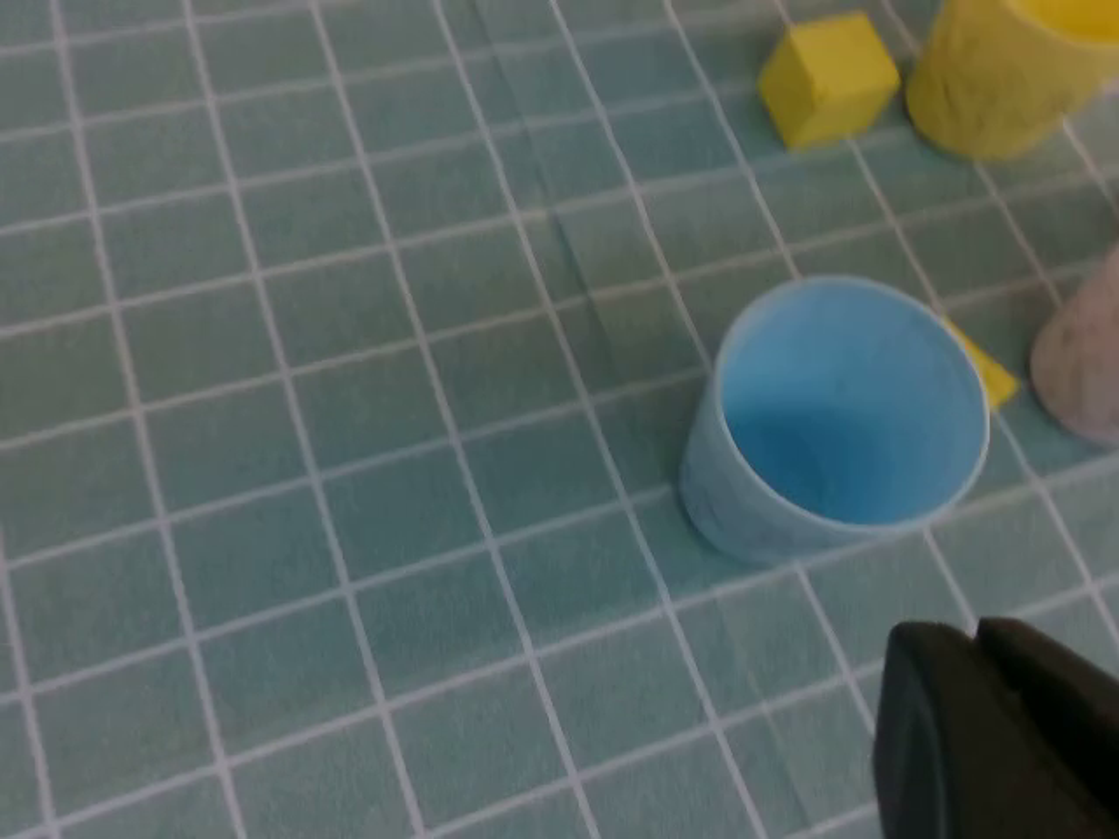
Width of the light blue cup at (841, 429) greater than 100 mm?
No.
